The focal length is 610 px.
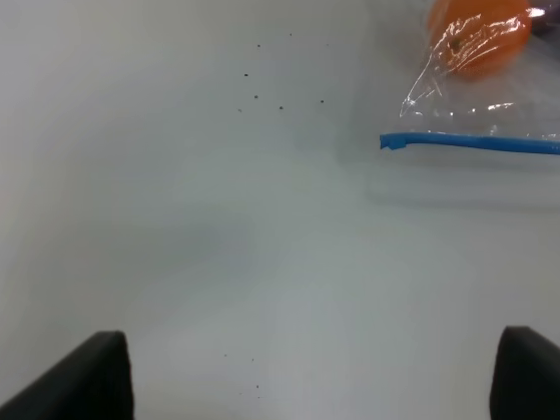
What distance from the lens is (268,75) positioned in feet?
1.661

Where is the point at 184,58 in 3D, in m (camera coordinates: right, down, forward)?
(-0.080, -0.128, 0.520)

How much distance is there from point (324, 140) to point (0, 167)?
0.249m

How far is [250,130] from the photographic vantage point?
480 mm

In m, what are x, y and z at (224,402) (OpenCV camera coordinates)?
(-0.034, 0.119, 0.380)

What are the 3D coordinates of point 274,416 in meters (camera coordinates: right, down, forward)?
(-0.003, 0.126, 0.373)

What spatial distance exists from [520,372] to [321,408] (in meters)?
0.286

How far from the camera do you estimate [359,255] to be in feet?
1.390

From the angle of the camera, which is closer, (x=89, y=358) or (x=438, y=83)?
(x=89, y=358)

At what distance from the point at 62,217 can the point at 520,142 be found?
342 millimetres

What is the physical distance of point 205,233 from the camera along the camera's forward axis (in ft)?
1.437

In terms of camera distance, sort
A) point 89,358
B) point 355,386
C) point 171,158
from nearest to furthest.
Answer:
point 89,358 → point 355,386 → point 171,158

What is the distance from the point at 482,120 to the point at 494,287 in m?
0.140

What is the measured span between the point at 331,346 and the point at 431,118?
0.200 metres

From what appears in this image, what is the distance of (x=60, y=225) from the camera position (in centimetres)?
44.7

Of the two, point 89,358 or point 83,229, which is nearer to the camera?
point 89,358

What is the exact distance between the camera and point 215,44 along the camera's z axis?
0.526 meters

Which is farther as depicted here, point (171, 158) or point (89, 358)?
point (171, 158)

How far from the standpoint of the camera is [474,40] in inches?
19.67

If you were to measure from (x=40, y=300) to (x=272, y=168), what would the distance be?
18.7cm

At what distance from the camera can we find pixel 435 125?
47.5 centimetres

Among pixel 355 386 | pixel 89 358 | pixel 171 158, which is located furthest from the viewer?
pixel 171 158

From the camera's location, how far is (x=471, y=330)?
1.290 feet
